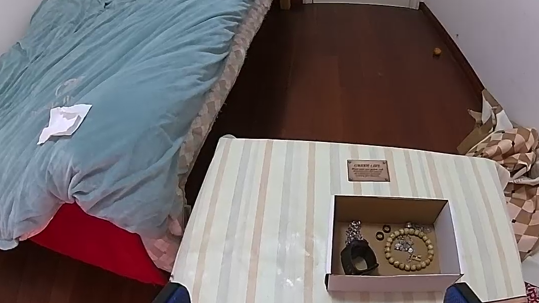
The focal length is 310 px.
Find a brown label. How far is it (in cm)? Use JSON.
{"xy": [359, 169], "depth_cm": 54.8}
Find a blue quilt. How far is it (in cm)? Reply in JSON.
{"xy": [135, 38], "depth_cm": 65.6}
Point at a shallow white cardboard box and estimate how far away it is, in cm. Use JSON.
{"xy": [412, 283], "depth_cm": 38.4}
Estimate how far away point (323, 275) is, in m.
0.44
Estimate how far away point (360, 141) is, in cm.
121.0
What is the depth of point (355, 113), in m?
1.31
